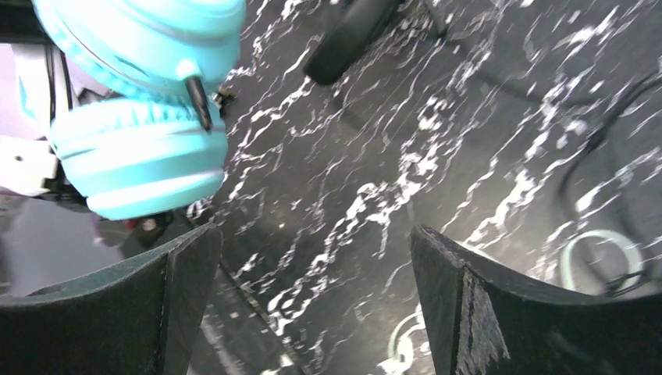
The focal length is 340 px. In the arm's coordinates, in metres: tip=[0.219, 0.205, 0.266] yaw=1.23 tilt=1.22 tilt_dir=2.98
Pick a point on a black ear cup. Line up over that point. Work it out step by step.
Black ear cup: pixel (361, 23)
Going straight down, the gripper lands at: (422, 269)
Error right in the picture ≈ -0.015 m
Error up in the picture ≈ 0.227 m
Picture right, in the arm's axes = (cos(yaw), sin(yaw)) = (cos(1.23), sin(1.23)) = (0.334, 0.942)
Picture up, in the arm's axes = (-sin(yaw), cos(yaw)) = (-0.942, 0.334)
Move = error right × picture right + error up × picture up = -0.015 × (0.334, 0.942) + 0.227 × (-0.942, 0.334) = (-0.219, 0.062) m
Target = tip + move = (0.219, 0.205) + (-0.219, 0.062) = (0.000, 0.267) m
Length of the move = √((-0.219)² + 0.062²) = 0.228 m
Already lined up (within 0.02 m)? 0.228 ≥ 0.02, so no
